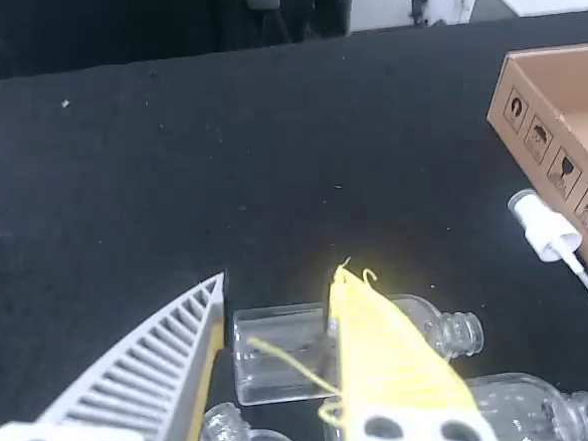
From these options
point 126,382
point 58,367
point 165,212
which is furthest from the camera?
point 165,212

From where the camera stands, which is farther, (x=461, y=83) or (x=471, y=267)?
(x=461, y=83)

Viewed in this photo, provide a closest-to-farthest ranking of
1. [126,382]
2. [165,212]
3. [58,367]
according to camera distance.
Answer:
[126,382] < [58,367] < [165,212]

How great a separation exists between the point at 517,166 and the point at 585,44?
0.20 meters

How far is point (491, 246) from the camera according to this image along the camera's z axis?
0.28 meters

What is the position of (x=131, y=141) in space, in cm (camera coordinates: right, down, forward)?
(-13.3, -6.5, 36.8)

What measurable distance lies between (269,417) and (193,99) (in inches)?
11.31

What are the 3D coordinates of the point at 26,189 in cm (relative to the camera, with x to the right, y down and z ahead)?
(-20.0, -2.3, 33.4)

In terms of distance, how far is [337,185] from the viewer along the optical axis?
32.1cm

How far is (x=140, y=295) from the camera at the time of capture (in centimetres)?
26.4

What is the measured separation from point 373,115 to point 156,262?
21.0 centimetres

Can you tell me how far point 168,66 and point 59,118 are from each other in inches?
4.55

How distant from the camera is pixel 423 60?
42.7cm

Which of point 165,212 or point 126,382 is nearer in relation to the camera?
point 126,382

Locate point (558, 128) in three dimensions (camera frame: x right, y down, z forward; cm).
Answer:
(16.0, -5.6, 28.3)

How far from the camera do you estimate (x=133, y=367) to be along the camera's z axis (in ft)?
0.30

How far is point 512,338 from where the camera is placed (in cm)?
23.9

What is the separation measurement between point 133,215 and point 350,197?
0.490ft

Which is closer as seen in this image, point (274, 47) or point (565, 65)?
point (565, 65)

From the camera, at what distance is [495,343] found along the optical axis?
0.24 m

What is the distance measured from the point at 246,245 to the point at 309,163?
0.289ft

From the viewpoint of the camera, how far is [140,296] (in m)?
0.26

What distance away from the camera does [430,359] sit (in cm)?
9.7
